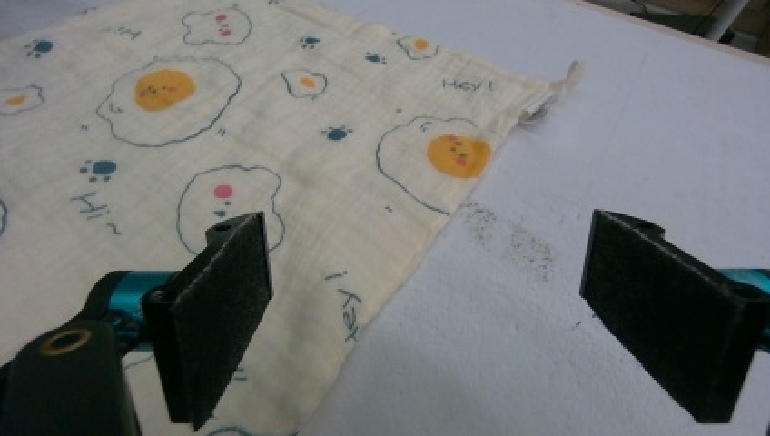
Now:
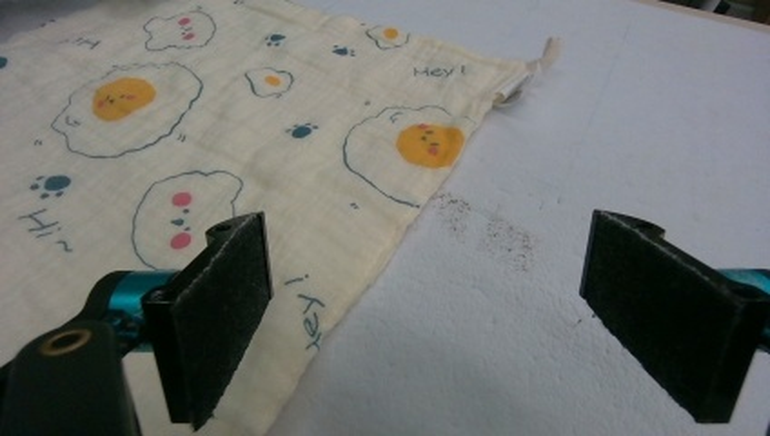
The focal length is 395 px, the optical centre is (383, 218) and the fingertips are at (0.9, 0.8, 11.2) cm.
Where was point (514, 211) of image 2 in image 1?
[537, 224]
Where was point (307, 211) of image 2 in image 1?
[345, 211]
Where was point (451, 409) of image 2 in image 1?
[477, 405]
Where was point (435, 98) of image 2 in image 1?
[463, 111]
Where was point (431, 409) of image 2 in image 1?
[459, 403]
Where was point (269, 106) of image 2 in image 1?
[305, 107]
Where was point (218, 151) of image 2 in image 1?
[257, 148]
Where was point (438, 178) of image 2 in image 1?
[466, 188]
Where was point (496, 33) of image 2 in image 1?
[522, 51]
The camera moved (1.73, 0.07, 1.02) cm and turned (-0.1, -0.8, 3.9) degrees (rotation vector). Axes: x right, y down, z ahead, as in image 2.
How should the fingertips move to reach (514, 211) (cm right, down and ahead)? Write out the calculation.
In image 1: (537, 224)
Lens distortion: small
With the camera's turn undone = (537, 224) rotated by (0.1, 0.8, -3.9) degrees = (543, 213)
Parallax in x = 543 - 514 = 29 px
Pixels from centre = 543 - 383 = 160 px
Depth = (focal length * move right - pixels from centre * move ahead) / parallax = (395 * 1.73 - 160 * 1.02) / 29 = (683.35 - 163.2) / 29 = 520.15 / 29 = 17.9 cm
Right of the camera = (x - centre x) * depth / focal length = (514 - 383) * 17.9 / 395 = 5.9 cm
Down from the camera = (y - centre y) * depth / focal length = (211 - 218) * 17.9 / 395 = -0.3 cm
Offset = (right, down, depth) - fingertips = (5.9, -0.3, 17.9) - (0.9, 0.8, 11.2) = (5.0, -1.1, 6.7) cm
Would the fingertips close on that exact spot? no
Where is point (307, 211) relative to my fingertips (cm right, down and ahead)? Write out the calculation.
In image 1: (345, 211)
Lens distortion: small
With the camera's turn undone = (345, 211) rotated by (0.1, 0.8, -3.9) degrees = (350, 213)
Parallax in x = 350 - 307 = 43 px
Pixels from centre = 350 - 383 = -33 px
Depth = (focal length * move right - pixels from centre * move ahead) / parallax = (395 * 1.73 - (-33) * 1.02) / 43 = (683.35 - (-33.66)) / 43 = 717.01 / 43 = 16.7 cm
Right of the camera = (x - centre x) * depth / focal length = (307 - 383) * 16.7 / 395 = -3.2 cm
Down from the camera = (y - centre y) * depth / focal length = (211 - 218) * 16.7 / 395 = -0.3 cm
Offset = (right, down, depth) - fingertips = (-3.2, -0.3, 16.7) - (0.9, 0.8, 11.2) = (-4.1, -1.1, 5.5) cm
Would the fingertips close on that exact spot? no
